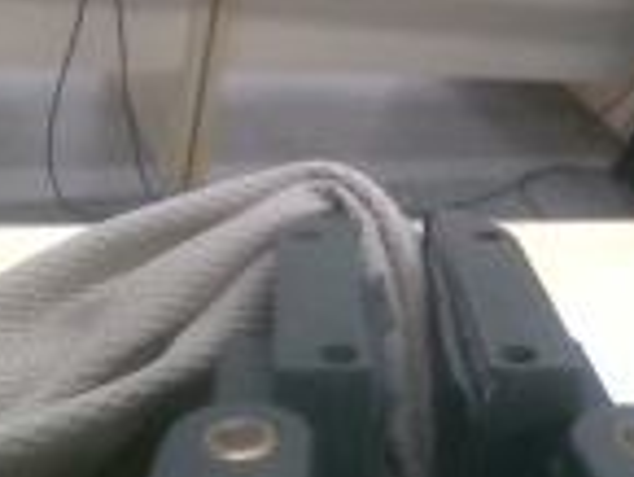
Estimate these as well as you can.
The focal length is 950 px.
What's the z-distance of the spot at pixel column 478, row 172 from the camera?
About 2027 mm from the camera.

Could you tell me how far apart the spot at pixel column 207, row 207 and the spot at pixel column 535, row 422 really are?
56 mm or so.

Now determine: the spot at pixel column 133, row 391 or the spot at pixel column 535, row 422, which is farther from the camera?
Looks like the spot at pixel column 133, row 391.

